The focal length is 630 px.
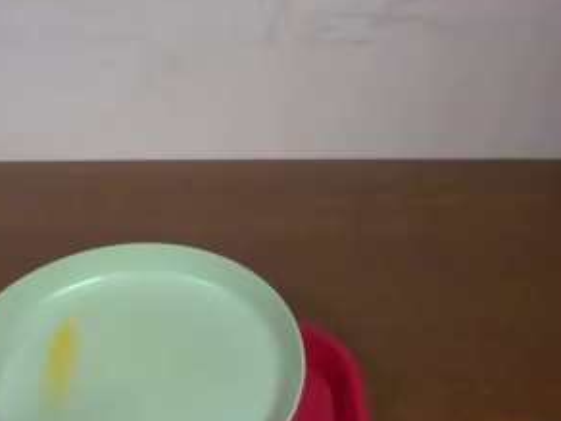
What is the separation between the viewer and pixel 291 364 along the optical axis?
0.329m

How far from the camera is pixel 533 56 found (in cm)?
59.5

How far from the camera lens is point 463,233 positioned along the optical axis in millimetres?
508

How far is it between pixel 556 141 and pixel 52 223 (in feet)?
1.552

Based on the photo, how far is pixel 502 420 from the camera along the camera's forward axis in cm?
33.7

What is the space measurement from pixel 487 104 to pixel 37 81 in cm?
42.8

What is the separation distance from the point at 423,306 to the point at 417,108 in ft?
0.832

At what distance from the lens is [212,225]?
19.99 inches

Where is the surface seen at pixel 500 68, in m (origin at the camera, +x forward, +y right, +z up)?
(0.599, 0.194, 0.127)

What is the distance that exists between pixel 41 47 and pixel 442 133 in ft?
1.289

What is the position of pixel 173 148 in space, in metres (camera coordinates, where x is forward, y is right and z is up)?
(0.627, -0.110, 0.062)

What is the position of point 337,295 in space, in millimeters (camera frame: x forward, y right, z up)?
(428, 36, -57)

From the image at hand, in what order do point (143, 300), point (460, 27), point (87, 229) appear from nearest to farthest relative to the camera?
point (143, 300)
point (87, 229)
point (460, 27)

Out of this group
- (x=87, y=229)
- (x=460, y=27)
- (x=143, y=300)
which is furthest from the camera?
(x=460, y=27)

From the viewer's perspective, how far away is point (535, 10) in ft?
1.890

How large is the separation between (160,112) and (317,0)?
0.587ft

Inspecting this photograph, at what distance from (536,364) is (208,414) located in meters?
0.192

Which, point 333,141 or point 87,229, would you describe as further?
point 333,141

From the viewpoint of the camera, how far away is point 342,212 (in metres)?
0.533

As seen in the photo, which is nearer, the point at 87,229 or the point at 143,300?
the point at 143,300

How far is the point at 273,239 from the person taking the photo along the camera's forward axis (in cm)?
49.1

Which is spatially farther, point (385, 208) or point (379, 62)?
point (379, 62)

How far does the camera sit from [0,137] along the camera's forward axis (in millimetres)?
613
